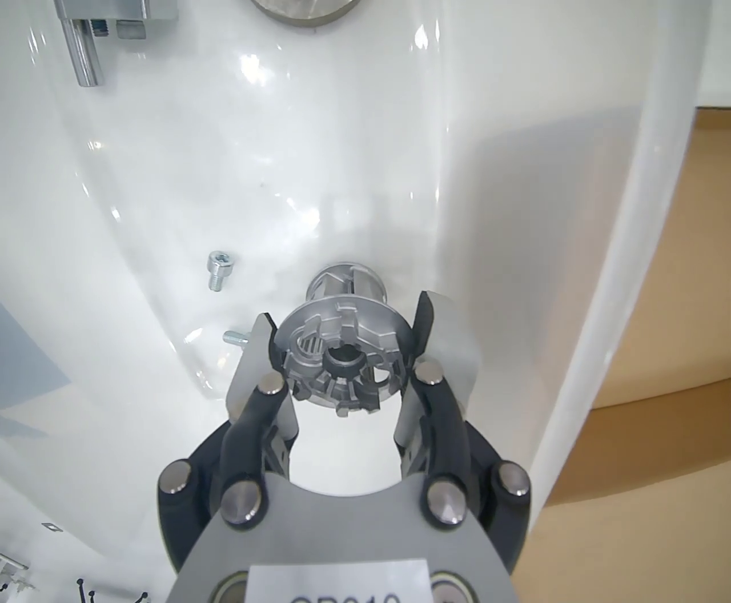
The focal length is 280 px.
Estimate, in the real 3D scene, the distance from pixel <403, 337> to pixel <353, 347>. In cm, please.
2.0 cm
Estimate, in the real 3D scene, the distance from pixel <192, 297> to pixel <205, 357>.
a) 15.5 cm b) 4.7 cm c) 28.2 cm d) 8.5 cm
b
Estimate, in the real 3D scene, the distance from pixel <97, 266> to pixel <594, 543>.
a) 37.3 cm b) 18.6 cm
a
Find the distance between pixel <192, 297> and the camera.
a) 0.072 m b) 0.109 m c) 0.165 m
c
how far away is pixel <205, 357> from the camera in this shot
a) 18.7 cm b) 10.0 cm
a
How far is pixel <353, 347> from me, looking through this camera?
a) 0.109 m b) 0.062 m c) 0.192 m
a
